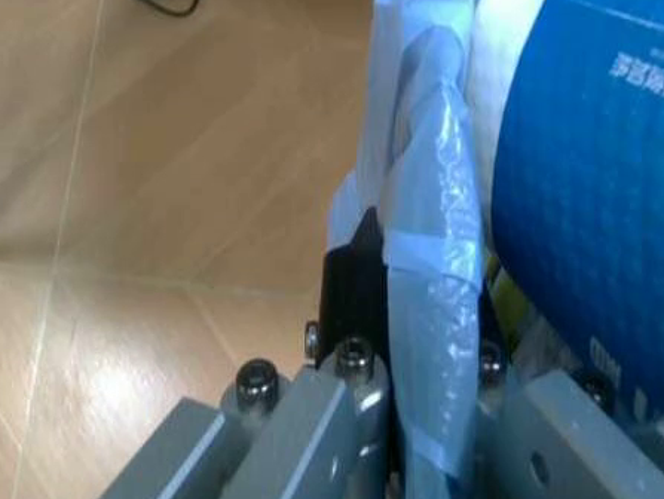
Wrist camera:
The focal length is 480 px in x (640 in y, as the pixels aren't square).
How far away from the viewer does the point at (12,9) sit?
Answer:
34.6 in
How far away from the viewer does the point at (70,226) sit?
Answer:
32.3 in
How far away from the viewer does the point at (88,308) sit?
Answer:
31.5 in
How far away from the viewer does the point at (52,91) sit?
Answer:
33.9 in
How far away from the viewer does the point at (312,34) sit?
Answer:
38.9 in
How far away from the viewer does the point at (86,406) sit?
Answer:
30.3 in
